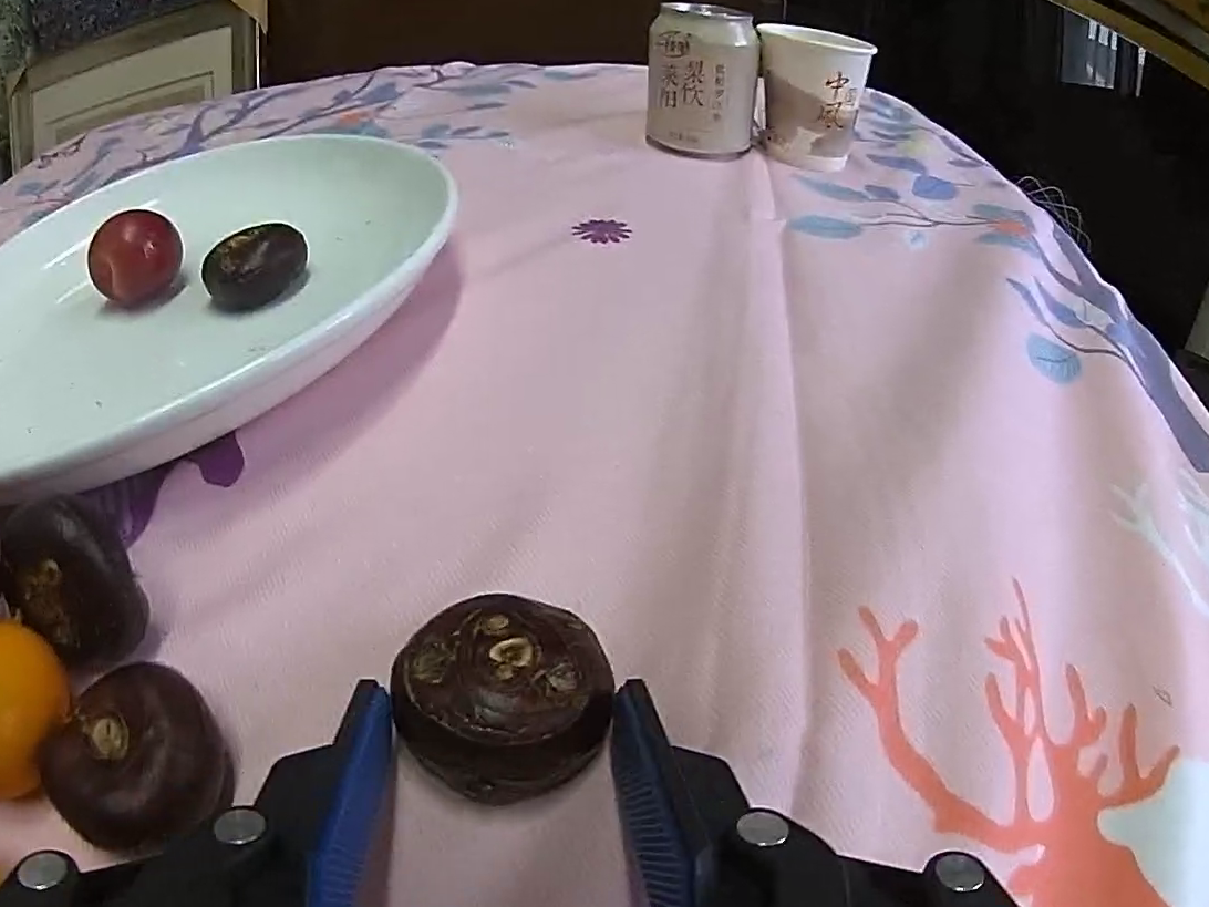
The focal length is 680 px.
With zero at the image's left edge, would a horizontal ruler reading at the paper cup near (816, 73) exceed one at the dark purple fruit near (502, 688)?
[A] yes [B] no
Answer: [A] yes
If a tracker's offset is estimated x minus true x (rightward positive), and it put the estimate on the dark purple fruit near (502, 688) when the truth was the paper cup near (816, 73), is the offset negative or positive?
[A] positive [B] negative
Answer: [B] negative
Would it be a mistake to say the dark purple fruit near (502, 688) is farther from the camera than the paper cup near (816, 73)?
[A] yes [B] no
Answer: [A] yes
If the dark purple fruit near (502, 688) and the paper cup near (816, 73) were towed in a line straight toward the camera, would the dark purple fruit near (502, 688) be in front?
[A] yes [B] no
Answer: [A] yes
